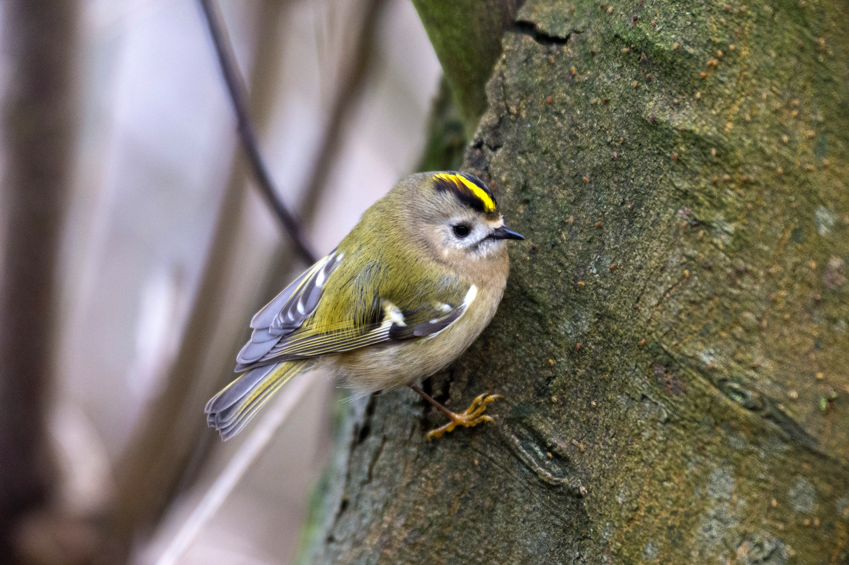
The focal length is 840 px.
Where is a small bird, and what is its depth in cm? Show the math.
Pixel: (384, 302)
Edges: (211, 424), (501, 217)
Size in pixels = sqrt((501 - 211)^2 + (424 - 217)^2) = 356 px
Actual size: about 7.9 cm
Distance from the camera = focal length * actual size / size in pixels = 840 * 7.9 / 356 = 18.6 cm
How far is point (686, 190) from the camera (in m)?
0.154
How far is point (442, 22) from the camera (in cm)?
18.7
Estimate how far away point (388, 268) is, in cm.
18.8
